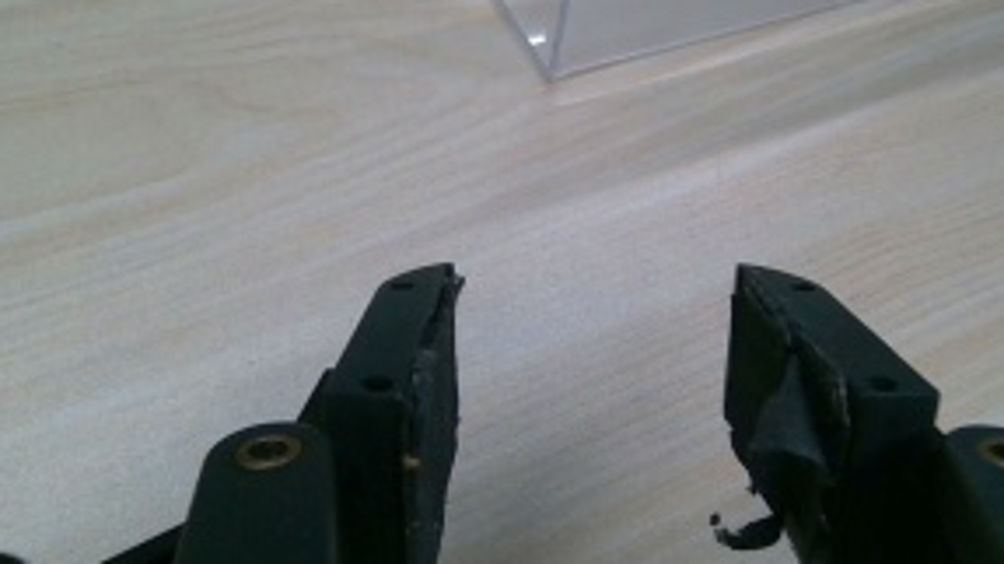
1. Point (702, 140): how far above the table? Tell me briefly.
Measured up from the table, point (702, 140) is at 0.0 cm.
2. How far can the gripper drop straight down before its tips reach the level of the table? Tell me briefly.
The tool tip's height over the table is 3.1 cm.
